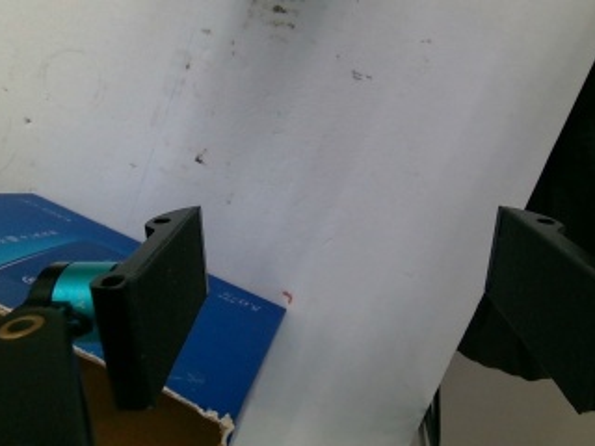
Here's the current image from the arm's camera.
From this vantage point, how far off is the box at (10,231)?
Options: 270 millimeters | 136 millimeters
270 millimeters
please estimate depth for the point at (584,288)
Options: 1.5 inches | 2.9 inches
2.9 inches
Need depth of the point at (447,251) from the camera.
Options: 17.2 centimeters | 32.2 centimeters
32.2 centimeters
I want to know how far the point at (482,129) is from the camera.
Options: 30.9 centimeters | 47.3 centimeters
30.9 centimeters
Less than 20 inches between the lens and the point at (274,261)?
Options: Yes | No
Yes
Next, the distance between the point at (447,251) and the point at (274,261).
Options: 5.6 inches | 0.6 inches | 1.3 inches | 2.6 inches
5.6 inches
